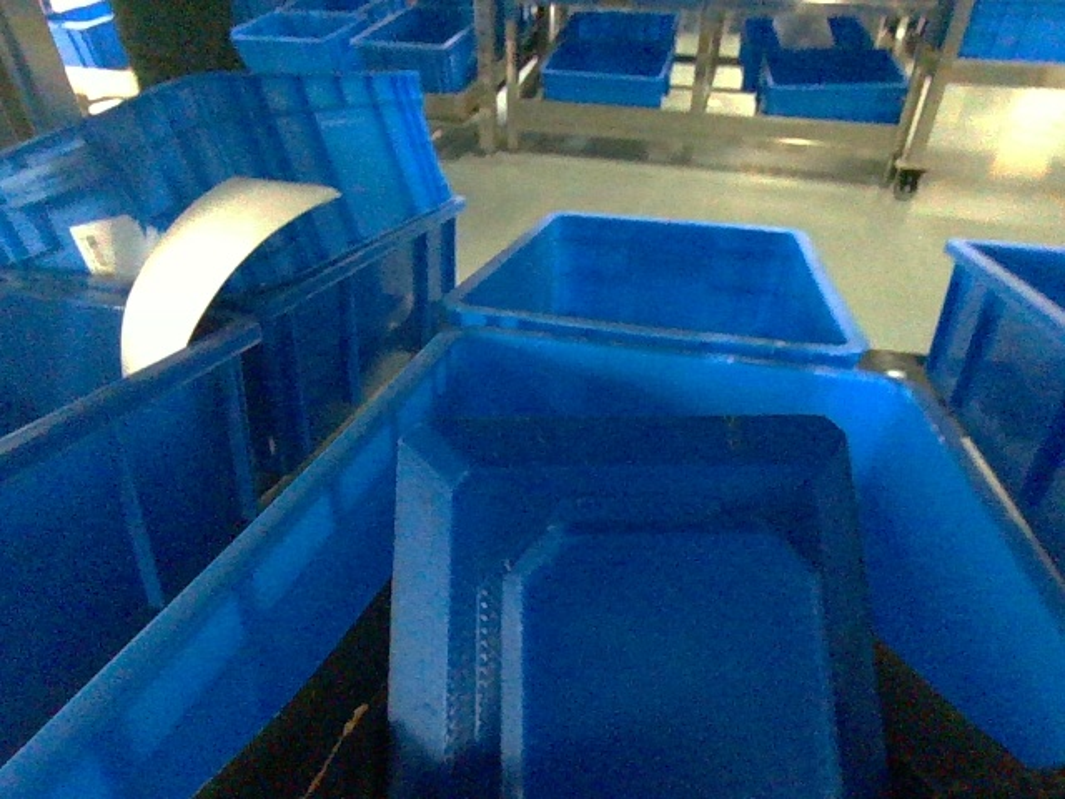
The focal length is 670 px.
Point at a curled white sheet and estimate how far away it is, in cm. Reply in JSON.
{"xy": [202, 268], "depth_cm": 44.8}
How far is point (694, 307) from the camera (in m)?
0.880
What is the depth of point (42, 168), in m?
0.537
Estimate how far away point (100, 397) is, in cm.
36.5
